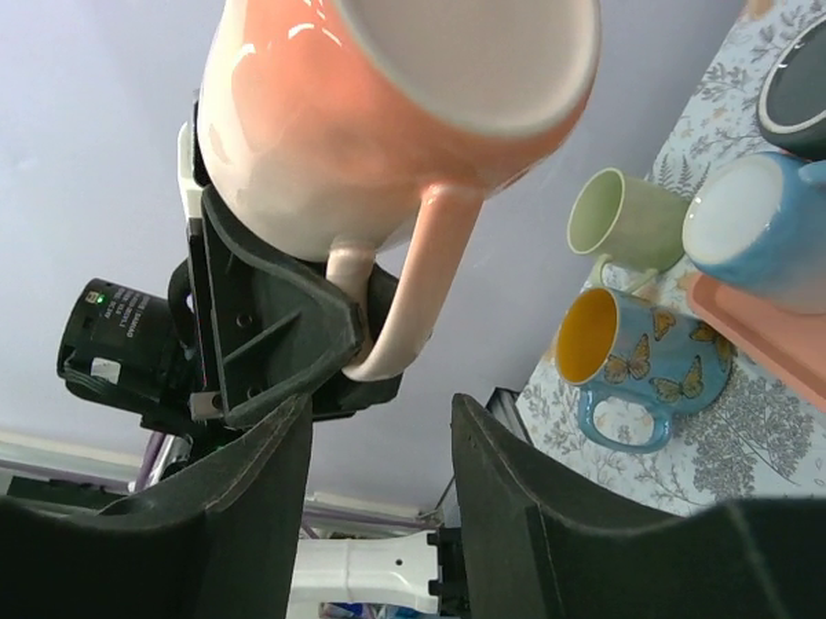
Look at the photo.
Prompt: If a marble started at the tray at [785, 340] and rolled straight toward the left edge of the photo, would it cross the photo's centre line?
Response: yes

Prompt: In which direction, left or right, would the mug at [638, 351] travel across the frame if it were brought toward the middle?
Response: left

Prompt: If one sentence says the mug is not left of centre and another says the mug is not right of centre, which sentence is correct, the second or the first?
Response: the first

